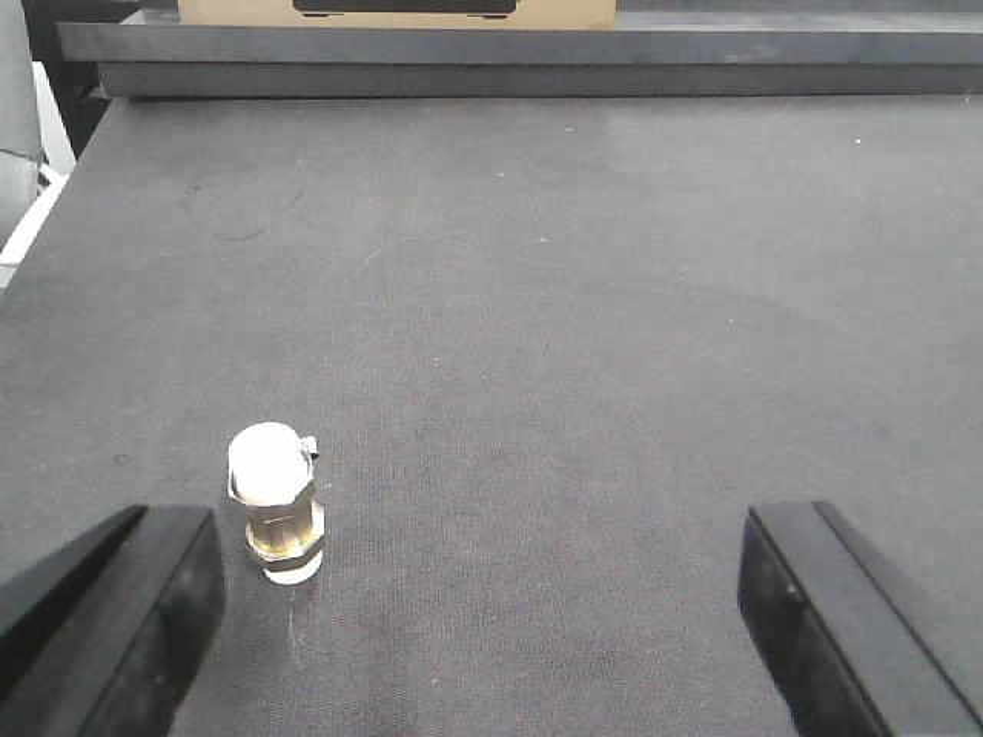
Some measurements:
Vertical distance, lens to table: 0.368 metres
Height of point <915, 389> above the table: 0.000 metres
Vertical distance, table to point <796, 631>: 0.288 metres
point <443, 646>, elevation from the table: 0.000 metres
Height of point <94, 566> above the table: 0.286 metres
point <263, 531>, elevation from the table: 0.047 metres
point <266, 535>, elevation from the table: 0.044 metres
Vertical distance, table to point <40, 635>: 0.290 metres
